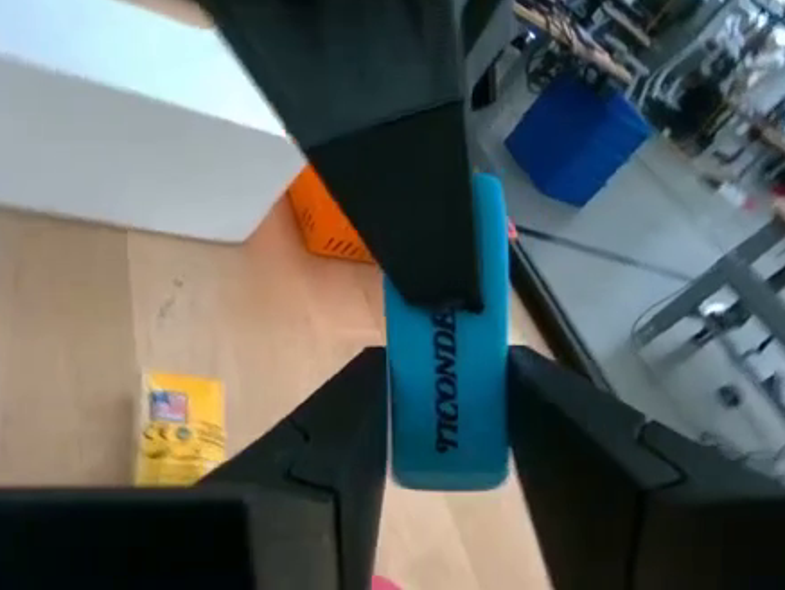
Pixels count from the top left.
Between the yellow packet located at (184, 407) and the blue eraser, which would max() with key set to pixel x return, the blue eraser or the yellow packet located at (184, 407)? Answer in JSON.
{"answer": "the blue eraser"}
If the yellow packet located at (184, 407) drifted to the right in the image and the blue eraser didn't move, would the two get closer horizontally? Answer in JSON.
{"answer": "yes"}
